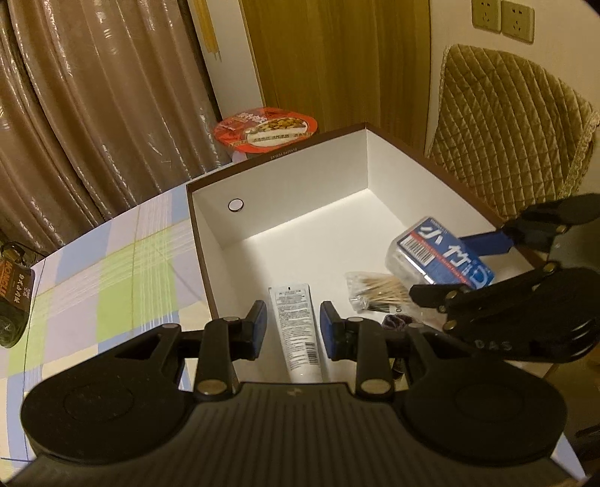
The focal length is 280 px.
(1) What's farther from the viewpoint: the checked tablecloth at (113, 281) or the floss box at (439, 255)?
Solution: The checked tablecloth.
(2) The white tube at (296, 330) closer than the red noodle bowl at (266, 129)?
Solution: Yes.
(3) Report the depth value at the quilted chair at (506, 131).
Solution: About 43.5 centimeters.
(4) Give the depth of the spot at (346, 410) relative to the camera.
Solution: About 5.2 centimeters.
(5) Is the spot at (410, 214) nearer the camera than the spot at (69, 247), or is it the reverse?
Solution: The spot at (410, 214).
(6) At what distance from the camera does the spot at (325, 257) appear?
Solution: About 34.1 centimeters.
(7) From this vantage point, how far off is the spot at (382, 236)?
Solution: About 34.7 centimeters.
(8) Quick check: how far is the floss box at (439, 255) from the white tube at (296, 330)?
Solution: About 15.1 centimeters.
